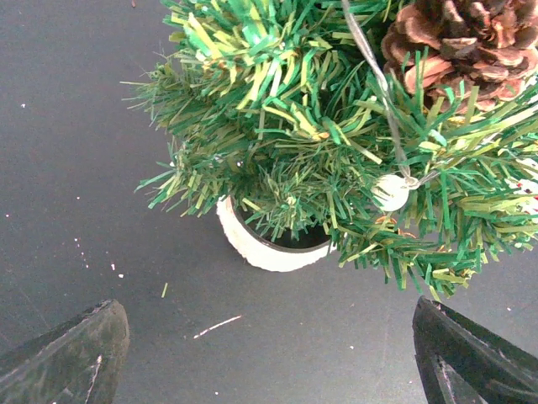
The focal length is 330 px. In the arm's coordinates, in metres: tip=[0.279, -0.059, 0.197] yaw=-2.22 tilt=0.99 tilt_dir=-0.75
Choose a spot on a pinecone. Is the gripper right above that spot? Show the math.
Pinecone: pixel (481, 41)
Spot straight below the gripper: (234, 368)
Error right in the image ≈ 0.047 m
Error up in the image ≈ 0.061 m
Image right, in the arm's axes = (cos(yaw), sin(yaw)) = (cos(-2.22), sin(-2.22)) = (-0.605, -0.797)
Image up, in the arm's axes = (-sin(yaw), cos(yaw)) = (0.797, -0.605)
Move = error right · image right + error up · image up = 0.047 · (-0.605, -0.797) + 0.061 · (0.797, -0.605) = (0.020, -0.074) m
Target = tip + move = (0.279, -0.059) + (0.020, -0.074) = (0.299, -0.133) m
Distance to move = √(0.020² + (-0.074)²) = 0.077 m
Lined up (within 0.02 m)? 0.077 ≥ 0.02, so no
